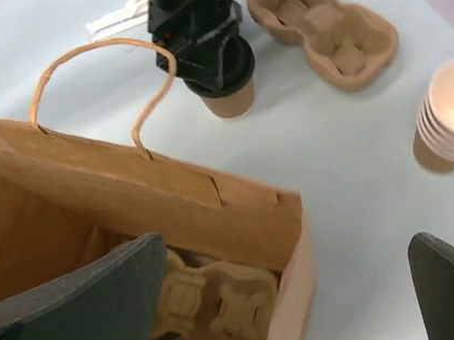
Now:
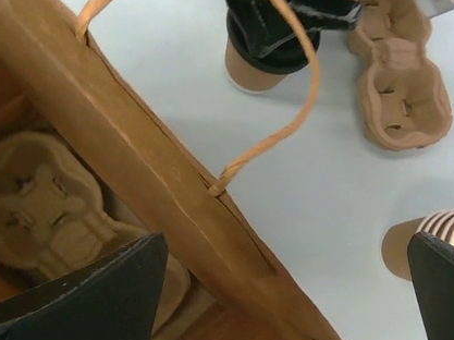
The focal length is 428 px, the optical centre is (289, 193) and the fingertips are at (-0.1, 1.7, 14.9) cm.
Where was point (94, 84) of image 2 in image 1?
[72, 156]
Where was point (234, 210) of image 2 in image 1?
[164, 159]
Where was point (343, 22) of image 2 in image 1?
[232, 22]
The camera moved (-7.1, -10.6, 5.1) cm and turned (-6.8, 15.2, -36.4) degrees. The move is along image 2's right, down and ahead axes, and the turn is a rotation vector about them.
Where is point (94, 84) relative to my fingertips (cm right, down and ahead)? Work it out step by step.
Same point in image 1: (72, 156)
Lens distortion: small
With the camera's turn undone = (72, 156) rotated by (6.8, -15.2, 36.4) degrees = (1, -95)
Disparity in y = -95 - 84 = -179 px
Pixels from centre = -95 - 193 = -288 px
Depth = (focal length × move down - pixels from centre × move ahead) / disparity = (428 × (-10.6) - (-288) × 5.1) / (-179) = (-4536.8 - (-1468.8)) / (-179) = -3068 / (-179) = 17.1 cm
Right of the camera = (x - centre x) × depth / focal length = (94 - 289) × 17.1 / 428 = -7.8 cm
Down from the camera = (y - centre y) × depth / focal length = (84 - 193) × 17.1 / 428 = -4.4 cm
Offset = (right, down, depth) - fingertips = (-7.8, -4.4, 17.1) - (-0.1, 1.7, 14.9) = (-7.7, -6.1, 2.2) cm
If I closed now, would that point be between the fingertips? no
